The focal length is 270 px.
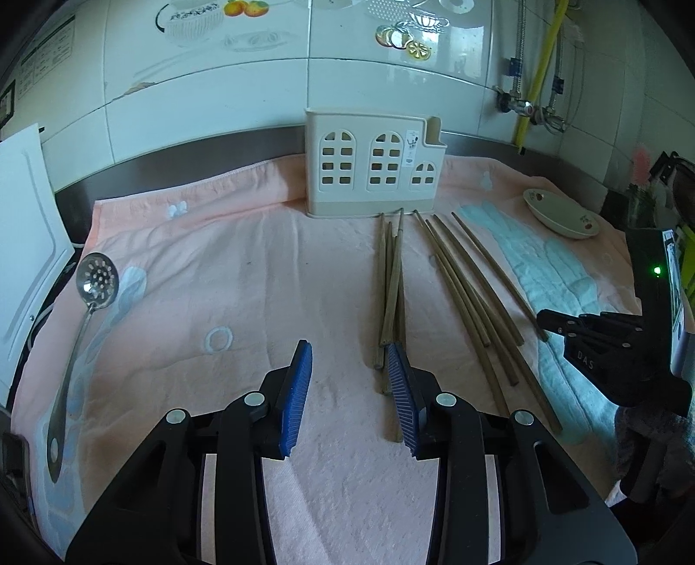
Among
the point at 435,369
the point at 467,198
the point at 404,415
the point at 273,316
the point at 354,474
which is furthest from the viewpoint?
the point at 467,198

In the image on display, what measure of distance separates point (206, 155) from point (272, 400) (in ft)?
1.222

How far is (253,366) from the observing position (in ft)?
0.596

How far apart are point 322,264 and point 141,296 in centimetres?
20.2

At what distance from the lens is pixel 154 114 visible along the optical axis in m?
0.258

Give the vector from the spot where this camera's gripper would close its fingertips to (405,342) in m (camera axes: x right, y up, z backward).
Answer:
(0.043, -0.013, -0.073)

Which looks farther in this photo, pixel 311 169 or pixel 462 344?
pixel 311 169

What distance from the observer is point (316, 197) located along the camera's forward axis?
0.335 metres

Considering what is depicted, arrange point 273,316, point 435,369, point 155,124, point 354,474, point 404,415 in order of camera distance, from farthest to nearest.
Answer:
point 155,124, point 273,316, point 435,369, point 354,474, point 404,415

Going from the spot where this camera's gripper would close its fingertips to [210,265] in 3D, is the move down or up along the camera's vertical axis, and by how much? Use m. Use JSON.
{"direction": "up", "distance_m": 0.052}

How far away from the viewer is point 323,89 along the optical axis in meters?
0.323

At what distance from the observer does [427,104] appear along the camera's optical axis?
1.230 ft

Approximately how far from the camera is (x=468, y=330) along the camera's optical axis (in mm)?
216

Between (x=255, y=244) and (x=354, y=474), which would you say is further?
(x=255, y=244)

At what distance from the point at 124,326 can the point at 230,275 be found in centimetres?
12.8

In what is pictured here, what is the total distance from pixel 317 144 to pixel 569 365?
14.35 inches

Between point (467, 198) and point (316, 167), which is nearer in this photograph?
point (316, 167)

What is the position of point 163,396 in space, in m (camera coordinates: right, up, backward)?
(-0.139, -0.085, -0.149)

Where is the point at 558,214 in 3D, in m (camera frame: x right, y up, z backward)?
(0.446, 0.143, -0.433)

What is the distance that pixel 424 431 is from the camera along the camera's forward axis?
6.4 cm

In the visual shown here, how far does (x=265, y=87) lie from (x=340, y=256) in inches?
10.84

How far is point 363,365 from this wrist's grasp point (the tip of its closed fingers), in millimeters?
65

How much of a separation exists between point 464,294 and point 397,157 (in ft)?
0.629

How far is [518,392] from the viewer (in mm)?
169

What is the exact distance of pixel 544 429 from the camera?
52 millimetres

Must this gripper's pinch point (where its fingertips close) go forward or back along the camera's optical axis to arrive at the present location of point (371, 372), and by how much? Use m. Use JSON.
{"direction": "forward", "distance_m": 0.054}

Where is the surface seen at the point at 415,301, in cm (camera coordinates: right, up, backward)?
(6.0, -1.9, -24.3)
